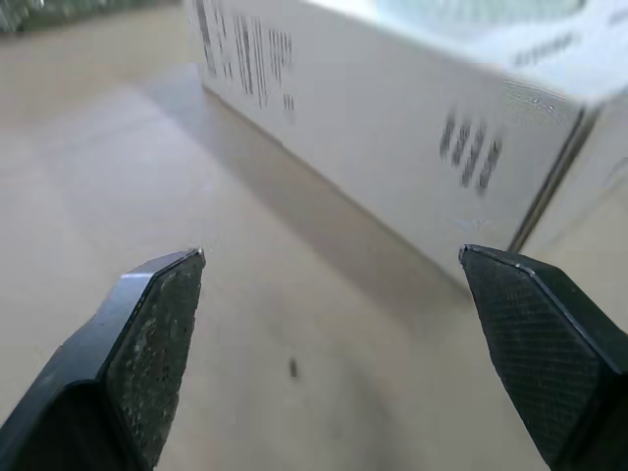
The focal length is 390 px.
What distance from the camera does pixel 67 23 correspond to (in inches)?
13.23

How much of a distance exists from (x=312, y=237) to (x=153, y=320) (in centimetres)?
11.2

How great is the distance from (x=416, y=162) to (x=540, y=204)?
4.9 centimetres

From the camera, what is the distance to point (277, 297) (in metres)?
0.154

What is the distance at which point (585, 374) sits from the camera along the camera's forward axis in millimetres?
60

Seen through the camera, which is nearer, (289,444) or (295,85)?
(289,444)

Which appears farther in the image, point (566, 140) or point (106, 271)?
point (106, 271)

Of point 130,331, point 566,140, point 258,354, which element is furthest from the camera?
point 258,354

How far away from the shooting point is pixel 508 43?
0.125 m

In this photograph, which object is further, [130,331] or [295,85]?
[295,85]

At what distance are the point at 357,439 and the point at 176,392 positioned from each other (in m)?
0.062

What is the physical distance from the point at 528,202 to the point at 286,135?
14.3cm

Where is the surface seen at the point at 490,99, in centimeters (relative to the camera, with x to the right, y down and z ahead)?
(5.4, -4.3, 11.9)

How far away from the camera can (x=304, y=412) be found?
4.77 inches

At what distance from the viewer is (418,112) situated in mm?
143

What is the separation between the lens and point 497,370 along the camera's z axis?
0.088 m

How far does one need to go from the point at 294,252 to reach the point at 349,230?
0.029 metres

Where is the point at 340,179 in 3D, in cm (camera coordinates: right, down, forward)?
(1.3, -3.1, 20.2)

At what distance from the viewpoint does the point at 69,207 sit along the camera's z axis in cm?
19.0

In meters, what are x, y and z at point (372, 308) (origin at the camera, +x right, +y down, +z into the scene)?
(0.022, 0.027, 0.151)

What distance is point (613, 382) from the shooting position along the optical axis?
2.21 inches

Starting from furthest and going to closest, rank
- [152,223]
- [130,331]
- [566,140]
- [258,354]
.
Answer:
[152,223] → [258,354] → [566,140] → [130,331]

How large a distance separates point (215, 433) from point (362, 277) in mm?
81
